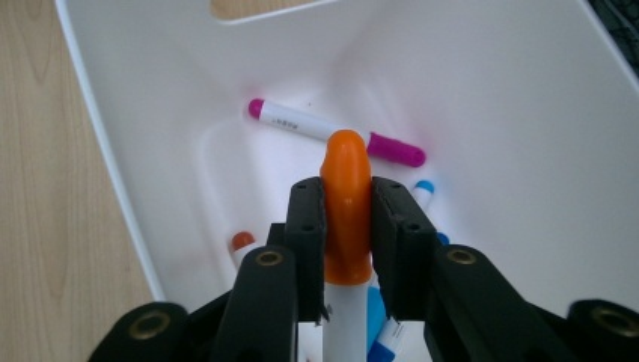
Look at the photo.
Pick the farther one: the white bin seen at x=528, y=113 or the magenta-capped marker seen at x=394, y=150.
the magenta-capped marker
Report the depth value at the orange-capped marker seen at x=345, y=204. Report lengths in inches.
3.8 in
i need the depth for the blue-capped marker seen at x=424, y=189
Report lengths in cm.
24.3 cm
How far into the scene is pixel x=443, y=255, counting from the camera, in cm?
7.2 cm
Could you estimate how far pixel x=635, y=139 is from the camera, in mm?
135 mm
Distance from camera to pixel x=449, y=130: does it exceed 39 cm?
no
